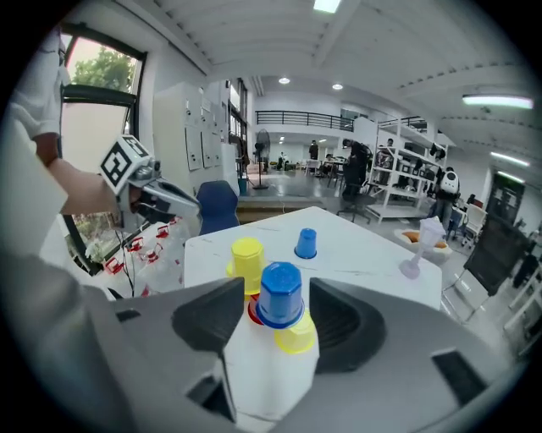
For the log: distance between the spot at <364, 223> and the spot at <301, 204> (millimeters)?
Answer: 1235
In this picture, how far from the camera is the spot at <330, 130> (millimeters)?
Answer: 4697
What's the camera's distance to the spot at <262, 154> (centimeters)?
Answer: 297.8
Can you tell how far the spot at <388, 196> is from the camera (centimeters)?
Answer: 187.1
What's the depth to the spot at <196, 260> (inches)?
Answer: 13.9
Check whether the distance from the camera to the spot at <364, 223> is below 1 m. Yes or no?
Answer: no
